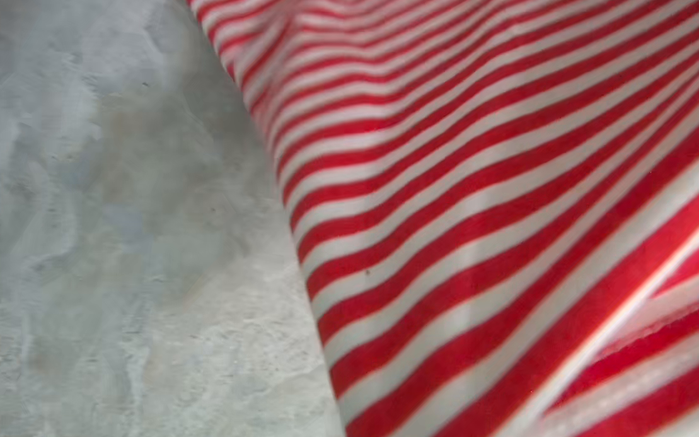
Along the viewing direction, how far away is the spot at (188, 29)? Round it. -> It's roughly 19 cm from the lens.
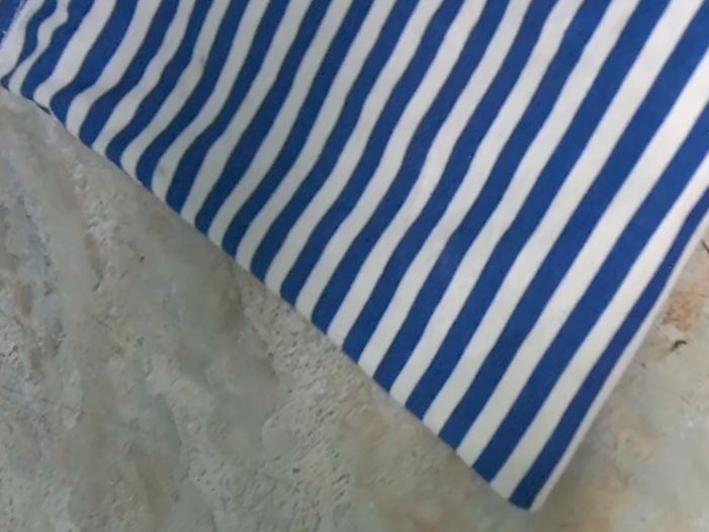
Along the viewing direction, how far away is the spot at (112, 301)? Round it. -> It's roughly 21 cm from the lens.
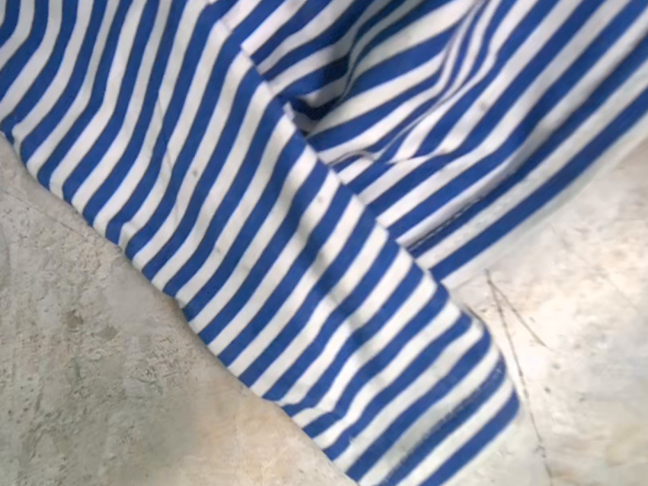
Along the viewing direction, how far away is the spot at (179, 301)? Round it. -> It's roughly 15 cm from the lens.
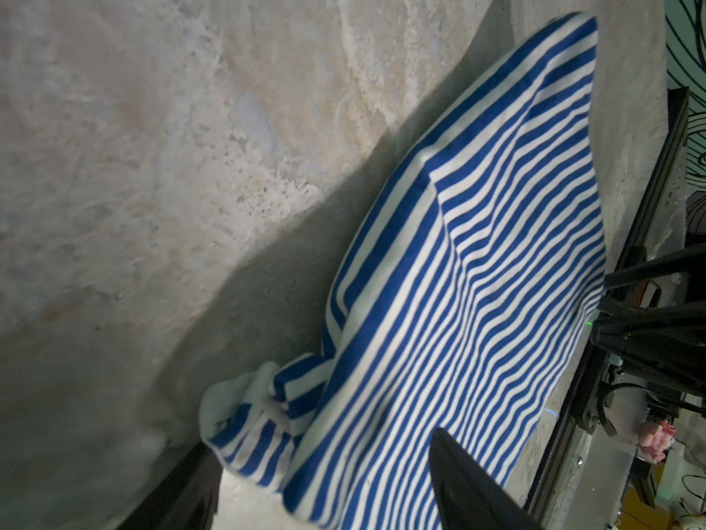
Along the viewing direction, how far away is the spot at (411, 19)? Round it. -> It's roughly 12 cm from the lens.
